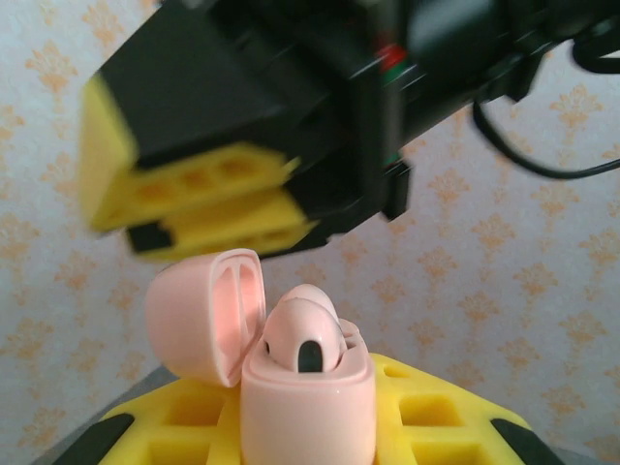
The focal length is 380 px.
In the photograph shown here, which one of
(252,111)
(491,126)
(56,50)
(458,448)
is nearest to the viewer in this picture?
(458,448)

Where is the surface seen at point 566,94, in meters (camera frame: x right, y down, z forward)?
(0.344, -0.183, 0.497)

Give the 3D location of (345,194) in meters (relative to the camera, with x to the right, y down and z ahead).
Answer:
(0.013, -0.013, 0.125)

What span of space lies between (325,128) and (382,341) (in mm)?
629

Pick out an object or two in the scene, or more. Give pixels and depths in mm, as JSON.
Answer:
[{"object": "glossy pale pink charging case", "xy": [305, 412], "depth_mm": 49}]

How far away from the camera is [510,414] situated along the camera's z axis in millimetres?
62

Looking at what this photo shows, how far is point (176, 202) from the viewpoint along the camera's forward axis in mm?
104

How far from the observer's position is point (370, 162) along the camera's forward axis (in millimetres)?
110

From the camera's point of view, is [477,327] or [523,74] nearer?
[523,74]

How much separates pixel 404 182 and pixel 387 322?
0.56m

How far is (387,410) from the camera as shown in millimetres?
62

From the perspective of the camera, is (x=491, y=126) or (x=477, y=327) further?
(x=477, y=327)

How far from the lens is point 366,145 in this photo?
0.10m

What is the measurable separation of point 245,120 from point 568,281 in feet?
2.00

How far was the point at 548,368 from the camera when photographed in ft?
1.89

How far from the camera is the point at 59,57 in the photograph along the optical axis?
43.0 centimetres

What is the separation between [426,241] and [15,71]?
56.6cm

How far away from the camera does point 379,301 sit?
65.7cm
